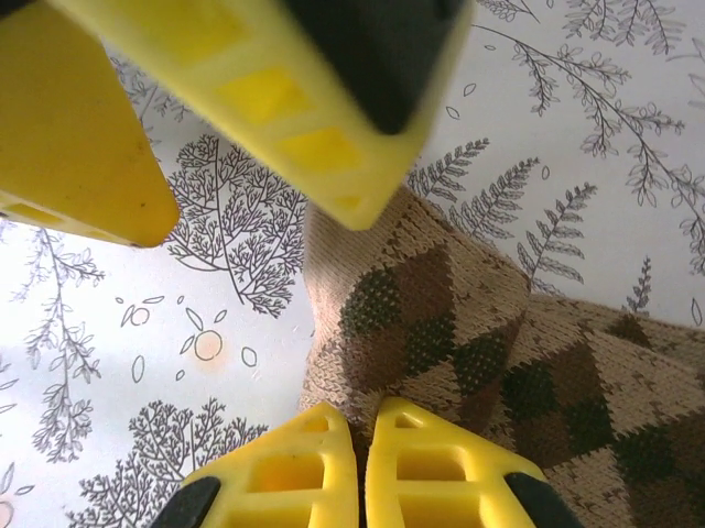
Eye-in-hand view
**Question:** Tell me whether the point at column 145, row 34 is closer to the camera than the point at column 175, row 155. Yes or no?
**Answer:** yes

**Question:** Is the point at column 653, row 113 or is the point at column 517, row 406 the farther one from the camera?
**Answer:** the point at column 653, row 113

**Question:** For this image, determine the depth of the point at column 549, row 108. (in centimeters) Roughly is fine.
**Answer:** approximately 15 cm

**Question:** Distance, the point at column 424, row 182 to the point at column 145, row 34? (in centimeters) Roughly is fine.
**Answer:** approximately 11 cm

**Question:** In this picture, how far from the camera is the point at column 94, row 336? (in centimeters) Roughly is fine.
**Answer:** approximately 14 cm

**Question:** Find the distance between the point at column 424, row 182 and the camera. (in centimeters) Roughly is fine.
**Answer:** approximately 15 cm

